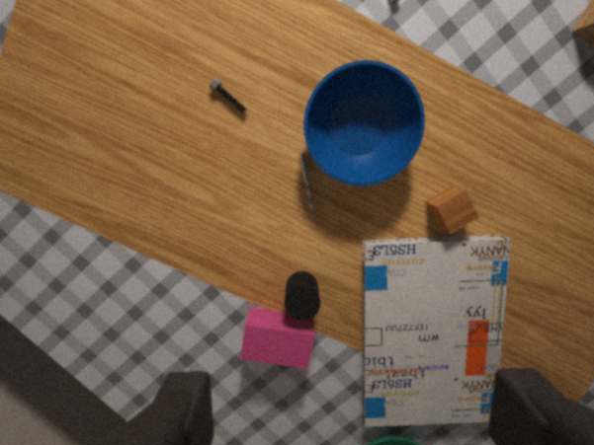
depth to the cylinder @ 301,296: 33 cm
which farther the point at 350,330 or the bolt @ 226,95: The point at 350,330
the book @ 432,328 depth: 37 cm
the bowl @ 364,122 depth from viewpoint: 33 cm
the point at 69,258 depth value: 37 cm
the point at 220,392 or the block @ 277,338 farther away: The point at 220,392
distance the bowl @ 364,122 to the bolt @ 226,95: 13 cm
